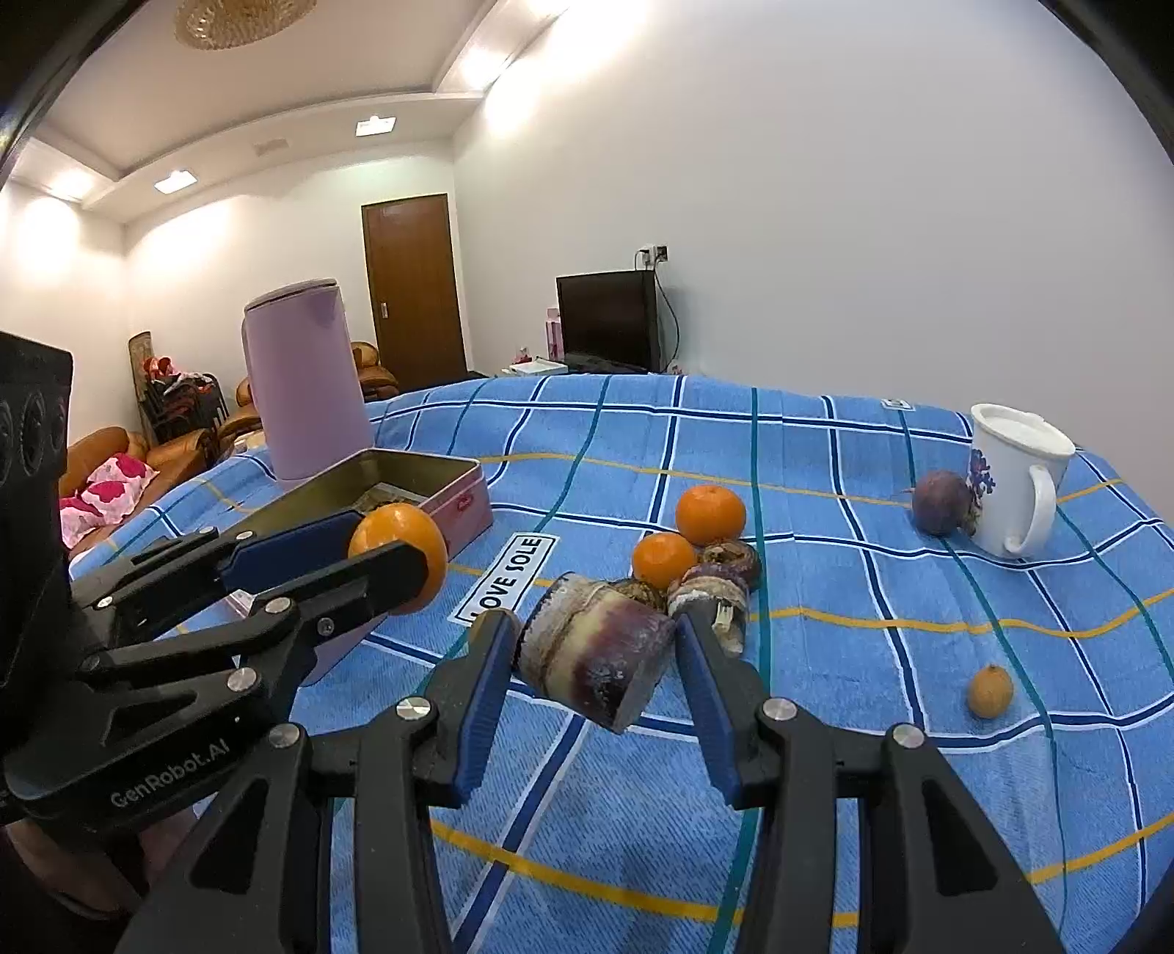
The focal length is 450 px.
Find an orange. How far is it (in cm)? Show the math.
Location: (711, 514)
Edges: (676, 515), (745, 515)
Span in the image = 745 − 676 = 69 px
Actual span ≈ 4.6 cm
Depth = focal length × actual span ÷ span in the image = 450 × 4.6 ÷ 69 = 30.0 cm
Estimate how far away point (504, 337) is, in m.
3.42
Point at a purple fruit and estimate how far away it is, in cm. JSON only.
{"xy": [939, 494], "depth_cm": 25.5}
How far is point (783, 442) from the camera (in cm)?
37.6
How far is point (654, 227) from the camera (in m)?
1.67
